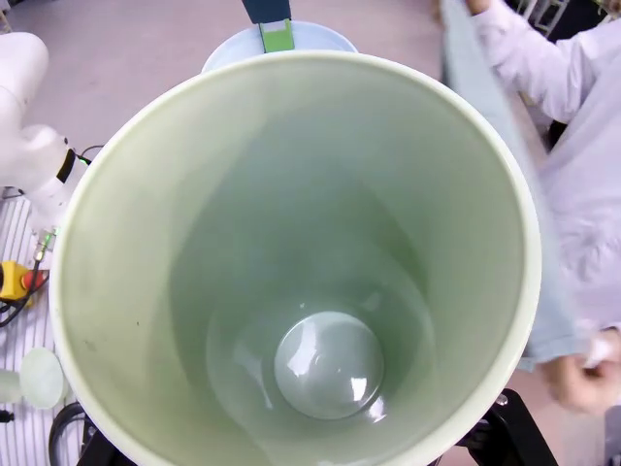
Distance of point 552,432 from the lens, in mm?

1094mm.

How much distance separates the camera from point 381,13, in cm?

209.4cm.

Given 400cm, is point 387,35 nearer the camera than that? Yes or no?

Yes.

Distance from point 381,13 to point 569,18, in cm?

129.1cm.

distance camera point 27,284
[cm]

51.5cm.

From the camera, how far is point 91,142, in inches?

61.9in.

